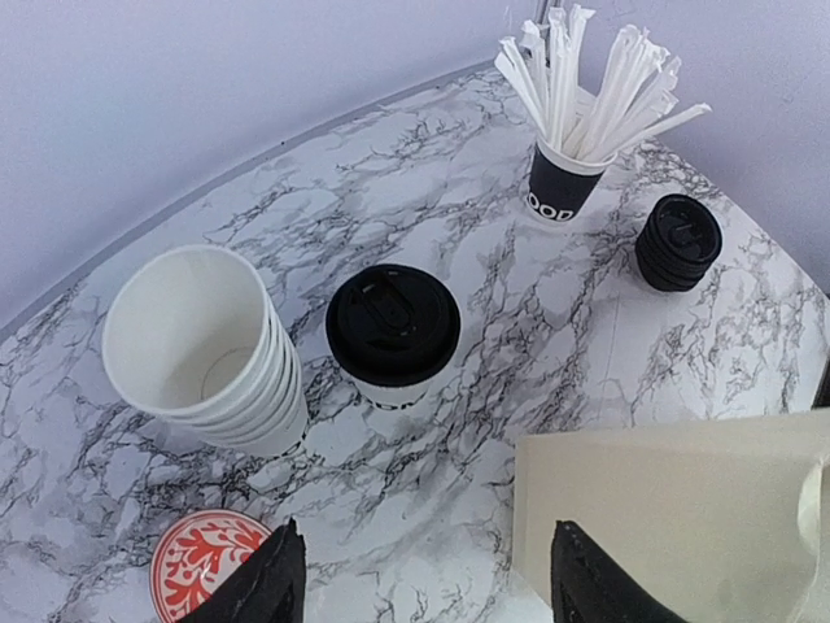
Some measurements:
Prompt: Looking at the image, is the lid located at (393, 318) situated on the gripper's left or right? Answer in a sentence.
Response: Relative to my fingers, the lid located at (393, 318) is on my left.

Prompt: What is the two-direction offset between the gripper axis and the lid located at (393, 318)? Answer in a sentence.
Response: In the tool frame, pointing the fingers straight at the lid located at (393, 318) calls for a shift of 0.8 in to the left and 1.1 in down.

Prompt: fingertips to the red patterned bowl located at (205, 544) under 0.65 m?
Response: Yes.

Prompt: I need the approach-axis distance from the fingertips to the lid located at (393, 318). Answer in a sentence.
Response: The fingertips would draw even with the lid located at (393, 318) after a forward move of 7.6 in.

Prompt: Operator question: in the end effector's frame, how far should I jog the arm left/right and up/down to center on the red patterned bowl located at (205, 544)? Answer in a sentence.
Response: In the tool frame, pointing the fingers straight at the red patterned bowl located at (205, 544) calls for a shift of 6.6 in to the left and 7.3 in down.

